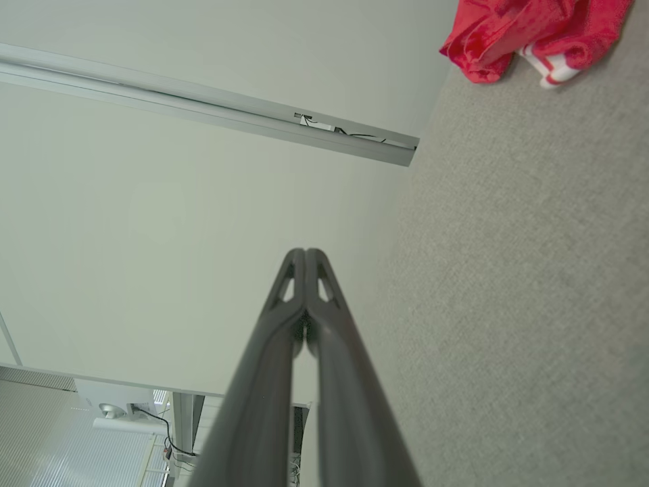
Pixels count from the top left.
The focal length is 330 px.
Find the distance between the garment seen at <527, 30> and the point at <431, 40>. Reply in plain English. roughly 47.1 cm
Looking at this photo, would you say the garment seen at <527, 30> is nearer to the camera than the point at <165, 285>? Reply YES or NO. YES.
Which would the camera see as farther away: the point at <431, 40> or the point at <632, 425>? Reply in plain English. The point at <431, 40>, I'd say.
What's the depth to the point at <616, 377>? Reply in plain English. Estimated at 13.9 cm.
What is the Euclidean distance between the point at <507, 341> and the point at <165, 285>? Reply in plain English. Best guess: 87.5 cm.
Where along the depth axis is the point at <401, 54>, counting from the camera? Reply in plain English. Close to 59.2 cm.
Taking 40 cm as the threshold, is the point at <507, 341> beyond it from the camera? Reply YES or NO. NO.
Taking depth into account, what's the distance between the point at <616, 377> and the point at <632, 425>? Reply in plain English. I get 1.9 cm.
